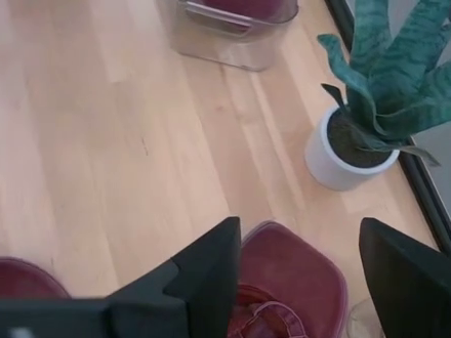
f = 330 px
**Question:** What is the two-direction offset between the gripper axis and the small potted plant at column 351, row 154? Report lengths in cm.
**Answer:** Right: 8.0 centimeters / down: 4.4 centimeters

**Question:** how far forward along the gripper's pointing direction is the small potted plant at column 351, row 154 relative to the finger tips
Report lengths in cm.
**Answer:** 26.2 centimeters

